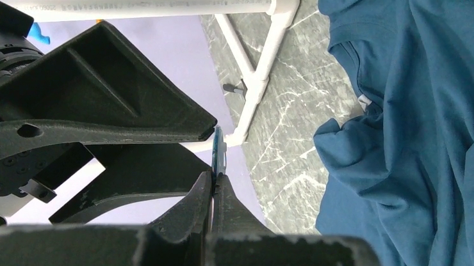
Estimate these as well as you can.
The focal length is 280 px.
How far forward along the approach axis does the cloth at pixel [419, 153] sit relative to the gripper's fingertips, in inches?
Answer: 3.6in in the pointing direction.
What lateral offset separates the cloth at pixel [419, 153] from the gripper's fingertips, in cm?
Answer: Something like 19.7cm right.
